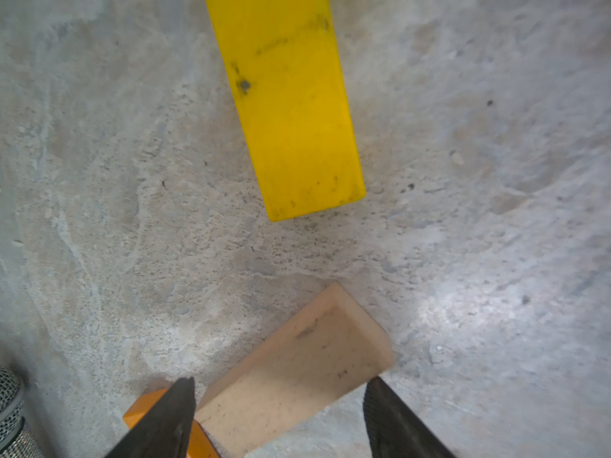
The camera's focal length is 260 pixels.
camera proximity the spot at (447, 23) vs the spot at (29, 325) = spot at (447, 23)
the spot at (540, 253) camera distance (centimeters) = 8.4
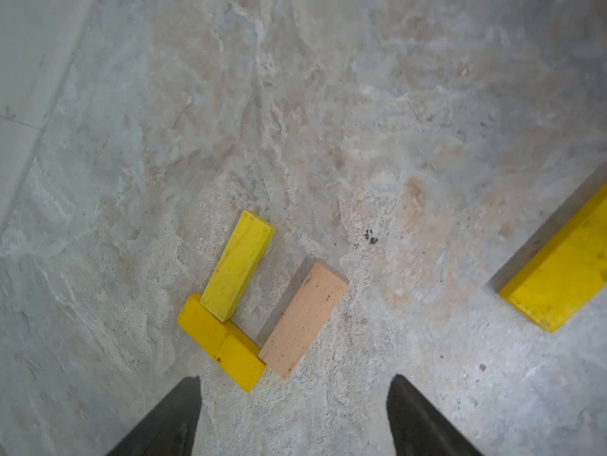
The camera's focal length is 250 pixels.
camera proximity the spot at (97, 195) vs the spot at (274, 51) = spot at (274, 51)
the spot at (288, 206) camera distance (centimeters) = 20.7
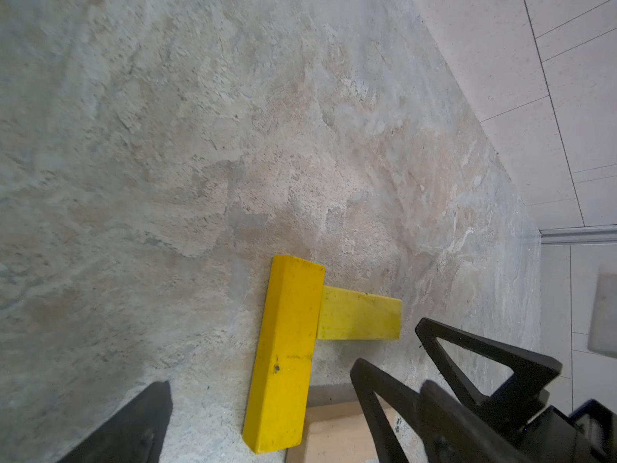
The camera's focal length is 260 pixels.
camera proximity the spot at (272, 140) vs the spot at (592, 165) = spot at (272, 140)
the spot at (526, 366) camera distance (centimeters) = 16.1
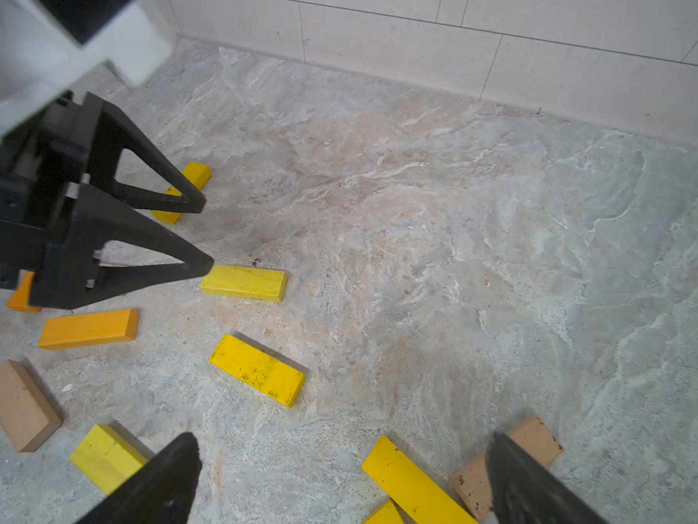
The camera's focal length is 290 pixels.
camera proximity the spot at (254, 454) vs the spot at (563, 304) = spot at (254, 454)
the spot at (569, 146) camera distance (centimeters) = 43.2
